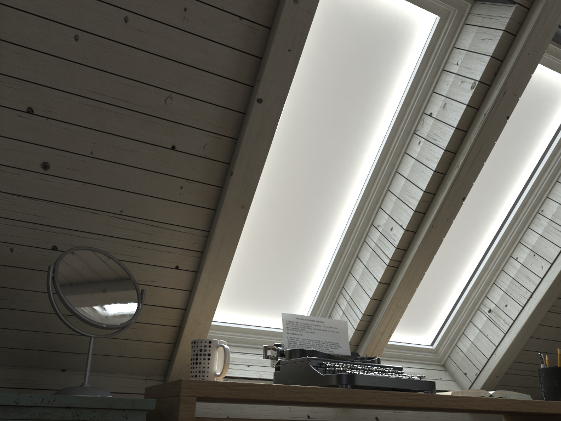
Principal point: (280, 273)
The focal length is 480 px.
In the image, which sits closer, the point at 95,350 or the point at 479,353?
the point at 95,350

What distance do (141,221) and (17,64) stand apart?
1.32ft

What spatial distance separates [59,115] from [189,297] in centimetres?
55

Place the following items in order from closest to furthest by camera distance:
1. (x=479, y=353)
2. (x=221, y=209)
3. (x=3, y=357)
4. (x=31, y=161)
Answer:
(x=31, y=161) < (x=221, y=209) < (x=3, y=357) < (x=479, y=353)

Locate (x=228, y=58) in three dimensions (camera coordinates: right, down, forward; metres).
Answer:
(-0.11, -0.46, 1.04)

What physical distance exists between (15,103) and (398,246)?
1.03 metres

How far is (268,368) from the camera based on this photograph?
163 cm

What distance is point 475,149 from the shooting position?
1.29 meters

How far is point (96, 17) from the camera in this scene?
3.05ft

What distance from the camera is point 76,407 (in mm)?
808

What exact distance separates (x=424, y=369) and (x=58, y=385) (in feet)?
4.52

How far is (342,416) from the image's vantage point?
167 centimetres

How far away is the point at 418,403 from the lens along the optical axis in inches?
45.3

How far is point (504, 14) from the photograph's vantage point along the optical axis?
1182 mm

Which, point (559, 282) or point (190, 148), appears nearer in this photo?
point (190, 148)

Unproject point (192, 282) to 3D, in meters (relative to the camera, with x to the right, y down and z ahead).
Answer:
(-0.24, 0.02, 1.30)

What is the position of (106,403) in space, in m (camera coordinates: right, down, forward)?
(-0.30, 0.22, 0.83)

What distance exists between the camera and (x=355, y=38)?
4.39ft

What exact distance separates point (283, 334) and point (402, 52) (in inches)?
34.9

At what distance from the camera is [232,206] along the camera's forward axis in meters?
1.17

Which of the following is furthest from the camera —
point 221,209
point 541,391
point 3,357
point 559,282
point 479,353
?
point 479,353

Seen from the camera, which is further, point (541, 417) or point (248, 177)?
point (541, 417)

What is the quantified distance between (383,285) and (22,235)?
1003 mm
